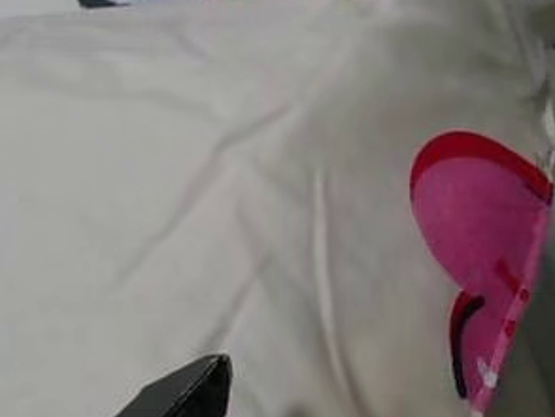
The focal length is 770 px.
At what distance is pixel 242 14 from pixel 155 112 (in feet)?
0.148

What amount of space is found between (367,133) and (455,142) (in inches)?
0.93

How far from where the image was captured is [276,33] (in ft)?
0.704

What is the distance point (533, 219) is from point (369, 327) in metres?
0.056

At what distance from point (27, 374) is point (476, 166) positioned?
0.113 m

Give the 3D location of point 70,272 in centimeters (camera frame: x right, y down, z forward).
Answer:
(-4.4, 1.4, 17.4)

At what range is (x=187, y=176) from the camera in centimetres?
18.4

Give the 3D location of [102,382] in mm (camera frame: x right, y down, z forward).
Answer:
(-35, 35, 159)

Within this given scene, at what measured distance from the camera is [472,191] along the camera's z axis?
184 millimetres

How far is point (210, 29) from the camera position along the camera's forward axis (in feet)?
0.734

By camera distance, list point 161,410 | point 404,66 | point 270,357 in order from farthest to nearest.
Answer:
point 404,66 > point 270,357 > point 161,410

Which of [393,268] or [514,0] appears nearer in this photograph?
[393,268]

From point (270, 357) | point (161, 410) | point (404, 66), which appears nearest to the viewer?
point (161, 410)

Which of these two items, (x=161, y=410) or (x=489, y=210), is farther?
(x=489, y=210)

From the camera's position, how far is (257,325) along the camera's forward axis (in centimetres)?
16.0

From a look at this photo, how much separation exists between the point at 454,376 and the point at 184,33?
125mm

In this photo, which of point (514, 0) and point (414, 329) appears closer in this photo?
point (414, 329)

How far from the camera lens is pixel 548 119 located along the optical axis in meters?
0.226

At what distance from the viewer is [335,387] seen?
5.99 inches

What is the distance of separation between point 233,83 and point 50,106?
4.6 cm

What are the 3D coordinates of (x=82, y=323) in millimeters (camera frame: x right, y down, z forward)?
(-41, 24, 167)

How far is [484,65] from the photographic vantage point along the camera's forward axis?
217 millimetres

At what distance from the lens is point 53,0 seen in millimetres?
342
